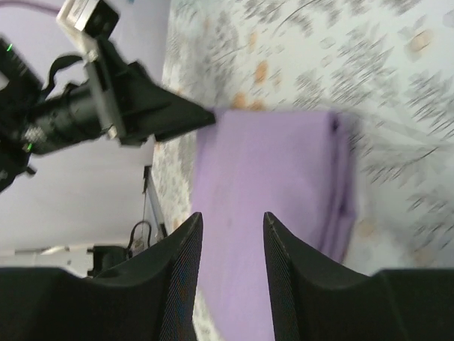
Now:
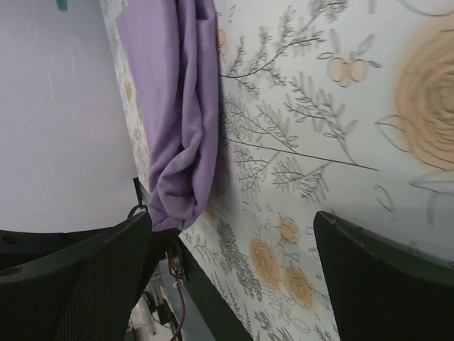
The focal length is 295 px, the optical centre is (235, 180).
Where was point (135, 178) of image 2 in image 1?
[147, 166]
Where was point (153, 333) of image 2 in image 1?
hidden
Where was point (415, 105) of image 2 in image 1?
out of view
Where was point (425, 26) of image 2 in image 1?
out of view
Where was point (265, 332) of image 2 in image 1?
out of view
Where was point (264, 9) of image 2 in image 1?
out of view
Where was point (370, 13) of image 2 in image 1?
out of view
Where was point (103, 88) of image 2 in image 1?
hidden
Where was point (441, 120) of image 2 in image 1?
out of view
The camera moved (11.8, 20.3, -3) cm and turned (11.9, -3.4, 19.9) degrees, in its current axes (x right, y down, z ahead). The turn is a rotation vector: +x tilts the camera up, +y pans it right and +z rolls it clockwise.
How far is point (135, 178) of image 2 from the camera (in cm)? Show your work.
Match in image 1: (147, 166)
Lens distortion: small
Corrected for the turn = (147, 166) rotated by (-11.9, 3.4, -19.9) degrees = (175, 254)
Shift in y = 254 - 178 = 76 px
Pixels from centre = 254 - 180 = 74 px
Depth = (focal length * move down - pixels from centre * move ahead) / shift = (295 * 20.3 - 74 * (-3)) / 76 = (5988.5 - (-222)) / 76 = 6210.5 / 76 = 81.7 cm
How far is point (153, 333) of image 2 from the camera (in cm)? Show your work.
Match in image 1: hidden, so can't triangulate
Estimated depth ≈ 149.0 cm
